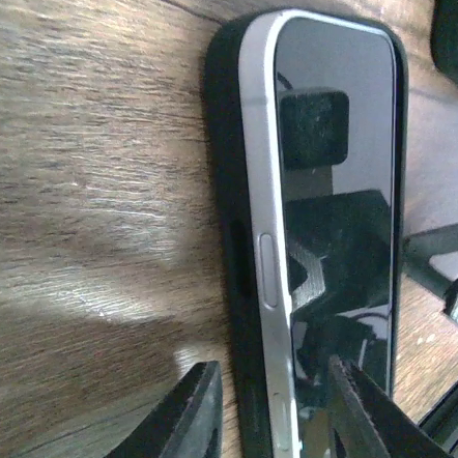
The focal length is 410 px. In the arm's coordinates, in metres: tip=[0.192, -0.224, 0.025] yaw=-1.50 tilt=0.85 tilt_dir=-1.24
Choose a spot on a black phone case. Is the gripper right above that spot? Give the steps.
Black phone case: at (221, 66)
Spot straight below the gripper: (257, 375)
Offset right in the image ≈ -0.004 m
Offset up in the image ≈ 0.070 m
Image right, in the arm's axes = (cos(yaw), sin(yaw)) = (cos(-1.50), sin(-1.50)) = (0.071, -0.997)
Image up, in the arm's axes = (-sin(yaw), cos(yaw)) = (0.997, 0.071)
Move = offset right · image right + offset up · image up = -0.004 · (0.071, -0.997) + 0.070 · (0.997, 0.071) = (0.070, 0.009) m
New position = tip + move = (0.192, -0.224) + (0.070, 0.009) = (0.262, -0.215) m
Length of the move = √(0.070² + 0.009²) = 0.071 m
Lined up (within 0.02 m)? 0.071 ≥ 0.02, so no
